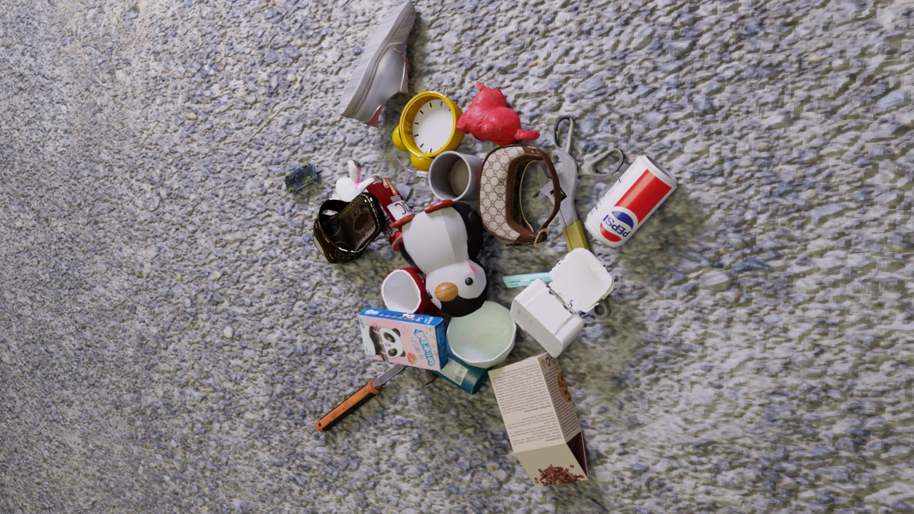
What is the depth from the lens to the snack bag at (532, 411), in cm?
106.4
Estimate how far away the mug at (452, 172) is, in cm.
111.9
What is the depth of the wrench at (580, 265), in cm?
103.0
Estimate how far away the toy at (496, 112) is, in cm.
106.0
